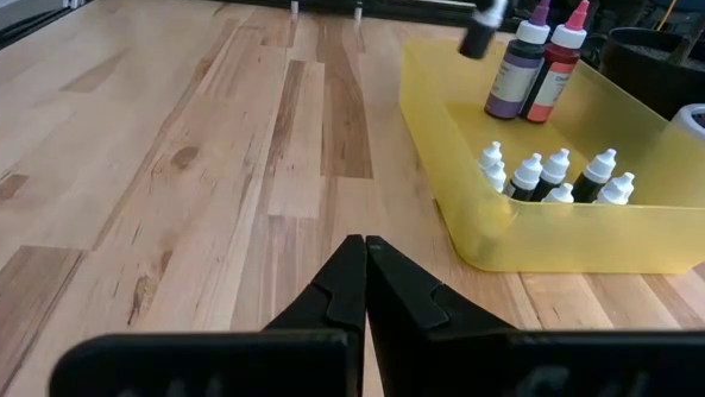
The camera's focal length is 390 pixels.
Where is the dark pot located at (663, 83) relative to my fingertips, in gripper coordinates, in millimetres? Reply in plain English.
Measured from the fingertips in the end effector's frame, the dark pot located at (663, 83) lies 268 mm to the right, 23 mm up and 230 mm forward.
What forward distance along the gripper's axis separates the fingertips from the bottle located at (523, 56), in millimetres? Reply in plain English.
Measured along the approach axis, the fingertips are short of the bottle located at (523, 56) by 296 mm.
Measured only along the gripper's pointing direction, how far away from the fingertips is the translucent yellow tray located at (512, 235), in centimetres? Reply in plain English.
Ignoring sideways offset, the translucent yellow tray located at (512, 235) is ahead of the fingertips along the approach axis by 10.6 cm.
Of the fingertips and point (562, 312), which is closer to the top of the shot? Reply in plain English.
The fingertips are closer to the top edge than point (562, 312).
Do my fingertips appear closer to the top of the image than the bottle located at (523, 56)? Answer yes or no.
No.
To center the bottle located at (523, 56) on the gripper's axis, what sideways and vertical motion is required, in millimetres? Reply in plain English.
In the gripper frame, pointing the fingers straight at the bottle located at (523, 56) calls for a shift of 180 mm to the right and 42 mm up.
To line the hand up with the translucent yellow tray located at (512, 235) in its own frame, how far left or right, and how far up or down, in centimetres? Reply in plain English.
The alignment correction needed for the translucent yellow tray located at (512, 235) in the end effector's frame is 9.9 cm to the right and 5.2 cm down.
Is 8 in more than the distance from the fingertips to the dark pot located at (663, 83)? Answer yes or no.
No.
